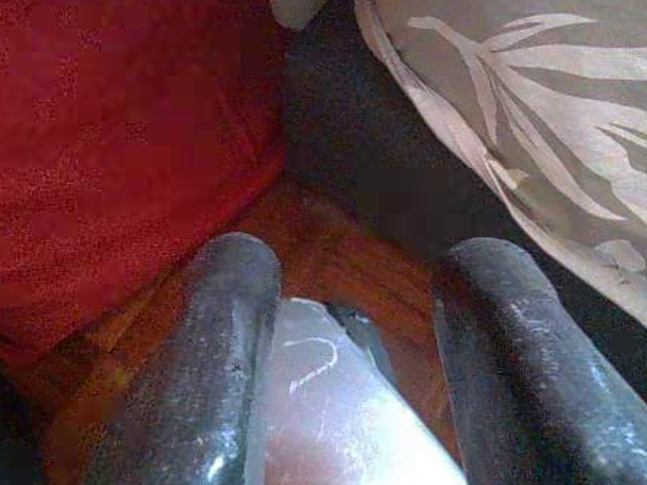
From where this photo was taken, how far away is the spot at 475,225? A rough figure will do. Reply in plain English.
The spot at 475,225 sits 437 mm from the camera.

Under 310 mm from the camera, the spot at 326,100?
No.

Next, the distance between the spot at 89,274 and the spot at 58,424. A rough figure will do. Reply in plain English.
The actual distance between the spot at 89,274 and the spot at 58,424 is close to 165 mm.

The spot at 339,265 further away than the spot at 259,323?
Yes.

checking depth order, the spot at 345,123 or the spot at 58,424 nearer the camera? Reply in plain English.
For the spot at 345,123 versus the spot at 58,424, closer to the camera is the spot at 345,123.

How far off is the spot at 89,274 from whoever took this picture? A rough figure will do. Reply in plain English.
The distance from the camera to the spot at 89,274 comes out to 495 mm.

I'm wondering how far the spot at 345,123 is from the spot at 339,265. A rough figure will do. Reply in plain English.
The 3D distance between the spot at 339,265 and the spot at 345,123 comes to 195 mm.

